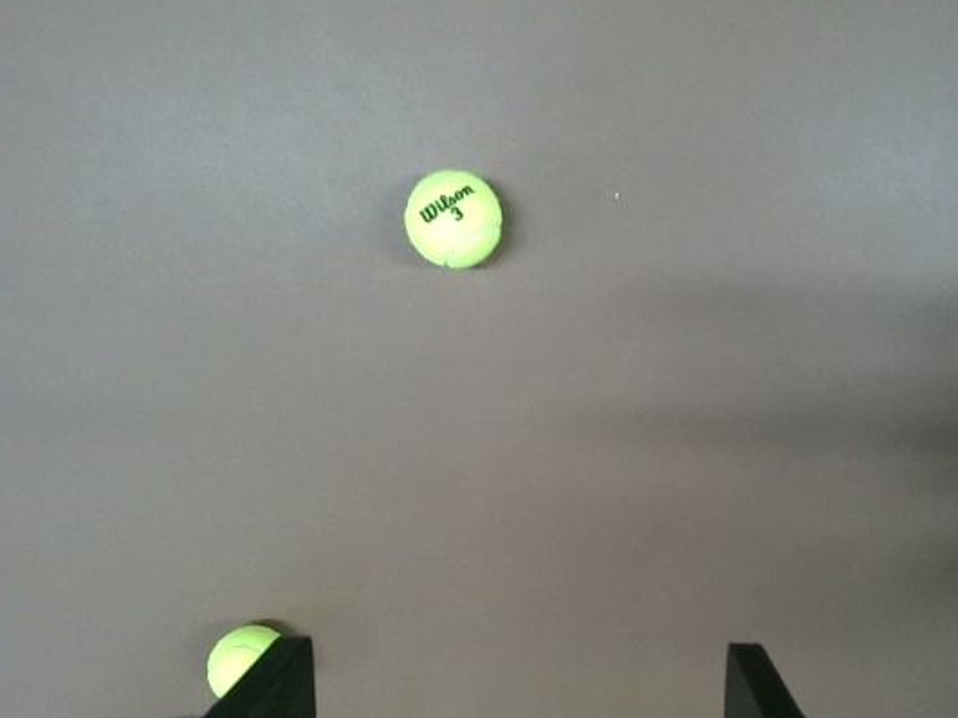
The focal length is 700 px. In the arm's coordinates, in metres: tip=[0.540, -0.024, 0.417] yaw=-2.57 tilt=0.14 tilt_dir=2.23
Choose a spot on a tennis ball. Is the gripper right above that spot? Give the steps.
Tennis ball: at (453, 219)
Spot straight below the gripper: (545, 378)
Offset right in the picture ≈ -0.058 m
Offset up in the picture ≈ 0.122 m
Picture right, in the arm's axes = (cos(yaw), sin(yaw)) = (cos(-2.57), sin(-2.57)) = (-0.841, -0.541)
Picture up, in the arm's axes = (-sin(yaw), cos(yaw)) = (0.541, -0.841)
Move = offset right × picture right + offset up × picture up = -0.058 × (-0.841, -0.541) + 0.122 × (0.541, -0.841) = (0.115, -0.071) m
Target = tip + move = (0.540, -0.024) + (0.115, -0.071) = (0.655, -0.095) m
Distance to move = √(0.115² + (-0.071)²) = 0.135 m
Lined up (within 0.02 m)? 0.135 ≥ 0.02, so no
